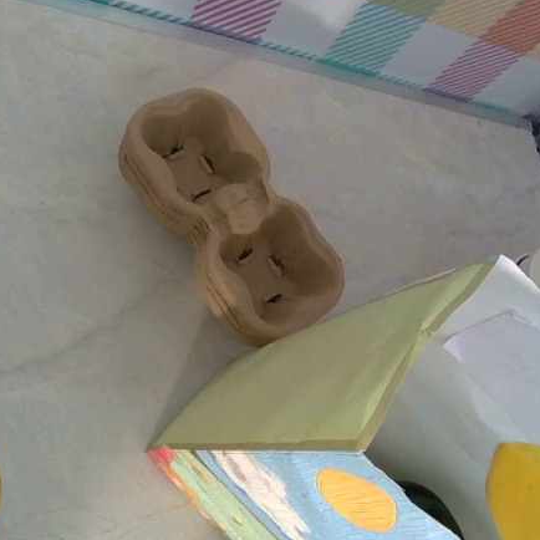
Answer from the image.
TCP to the brown pulp cup carrier along tool axis (millimetres) = 366
required lateral move for the brown pulp cup carrier = left
